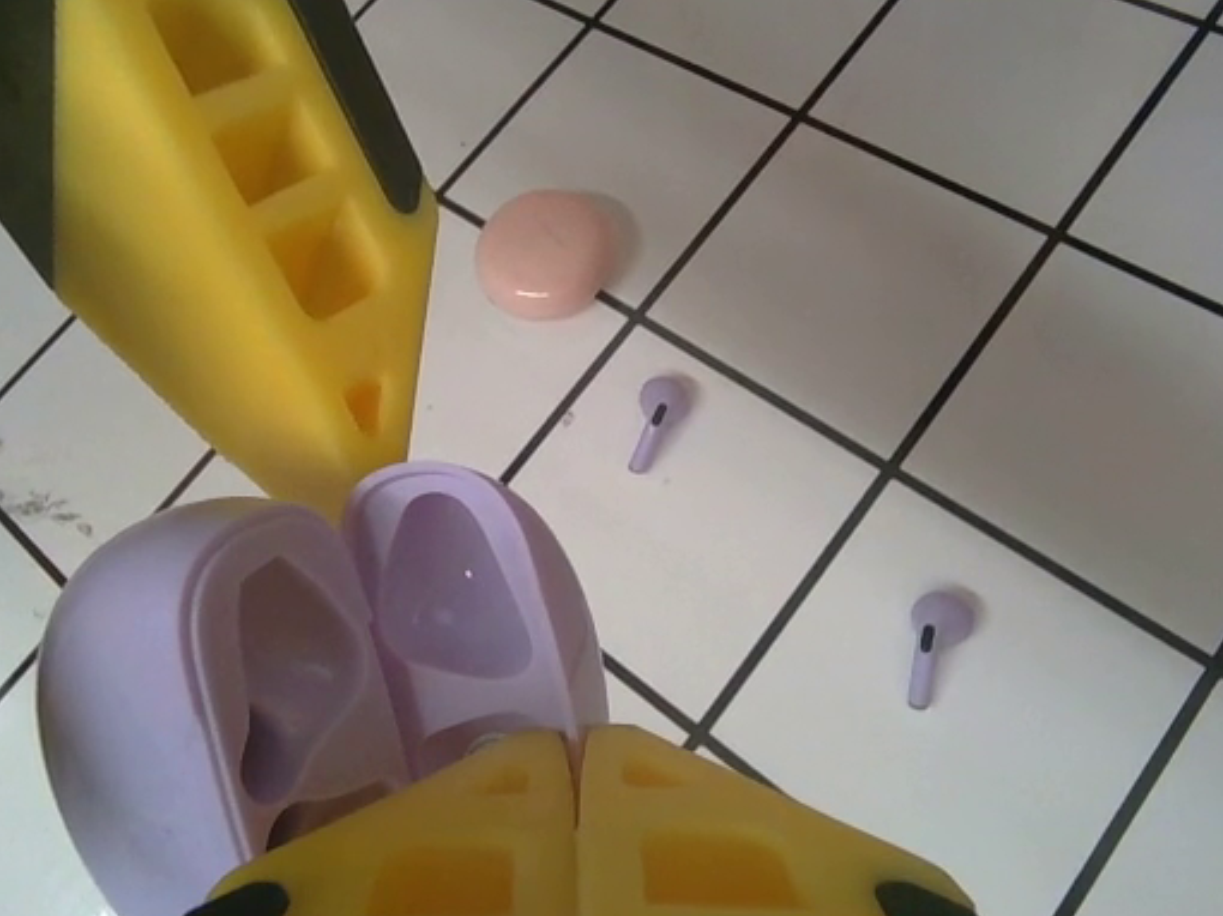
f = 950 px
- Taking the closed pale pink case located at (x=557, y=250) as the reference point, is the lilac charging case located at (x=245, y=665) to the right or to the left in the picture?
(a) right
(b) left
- (b)
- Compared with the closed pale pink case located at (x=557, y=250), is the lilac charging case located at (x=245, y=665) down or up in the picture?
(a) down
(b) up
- (a)
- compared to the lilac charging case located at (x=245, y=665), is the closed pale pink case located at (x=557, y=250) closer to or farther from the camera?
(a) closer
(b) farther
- (b)
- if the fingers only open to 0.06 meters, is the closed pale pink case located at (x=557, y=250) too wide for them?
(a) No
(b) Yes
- (a)
